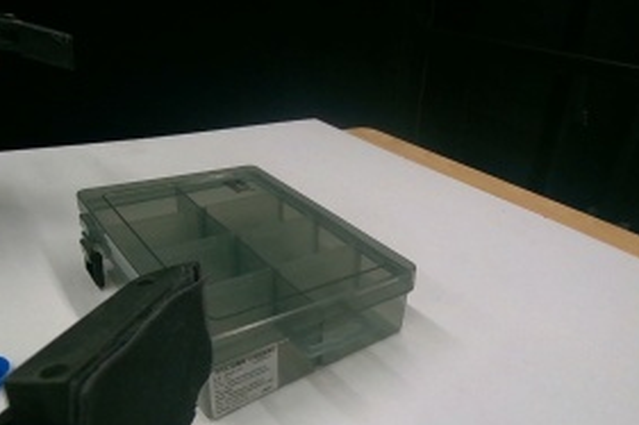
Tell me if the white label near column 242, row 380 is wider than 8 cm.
No.

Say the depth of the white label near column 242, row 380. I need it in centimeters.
23.3 cm.

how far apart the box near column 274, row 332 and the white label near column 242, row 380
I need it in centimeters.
2.8 cm.

